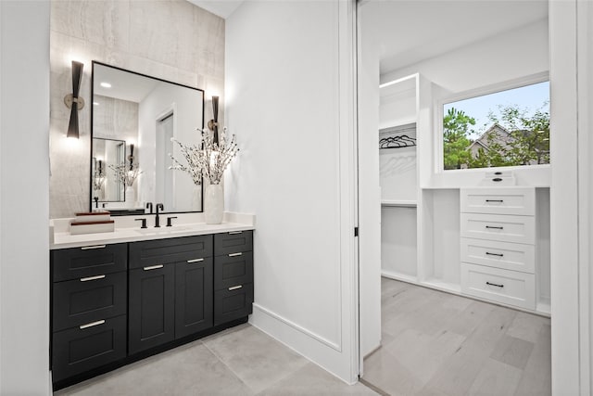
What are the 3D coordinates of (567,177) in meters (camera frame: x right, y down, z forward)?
(0.88, -0.07, 0.93)

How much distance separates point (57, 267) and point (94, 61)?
1.55 meters

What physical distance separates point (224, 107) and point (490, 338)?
3.06 metres

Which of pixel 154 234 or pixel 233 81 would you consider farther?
pixel 233 81

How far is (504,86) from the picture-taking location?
9.77 ft

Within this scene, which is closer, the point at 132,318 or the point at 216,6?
the point at 132,318

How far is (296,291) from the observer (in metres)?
2.07

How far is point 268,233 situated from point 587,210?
6.06ft

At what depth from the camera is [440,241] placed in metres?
3.52

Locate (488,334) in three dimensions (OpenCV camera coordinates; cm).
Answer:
(152, 108, 226)

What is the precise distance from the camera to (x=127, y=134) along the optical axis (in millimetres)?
2336

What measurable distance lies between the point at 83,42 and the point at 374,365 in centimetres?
307

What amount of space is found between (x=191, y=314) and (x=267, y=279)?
0.61 metres

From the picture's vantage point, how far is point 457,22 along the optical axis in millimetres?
2826

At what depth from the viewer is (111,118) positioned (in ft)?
7.37

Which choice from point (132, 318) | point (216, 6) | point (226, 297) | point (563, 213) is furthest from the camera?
point (216, 6)

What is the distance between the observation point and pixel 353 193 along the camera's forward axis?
68.2 inches

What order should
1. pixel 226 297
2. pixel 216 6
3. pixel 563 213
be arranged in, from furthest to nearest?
pixel 216 6 → pixel 226 297 → pixel 563 213

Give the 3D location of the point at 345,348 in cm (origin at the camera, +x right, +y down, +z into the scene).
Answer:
(29, 90, 170)

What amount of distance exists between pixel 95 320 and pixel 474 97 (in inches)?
158

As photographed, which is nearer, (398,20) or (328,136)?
(328,136)

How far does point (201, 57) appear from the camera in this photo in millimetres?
2730

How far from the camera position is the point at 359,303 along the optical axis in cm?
175
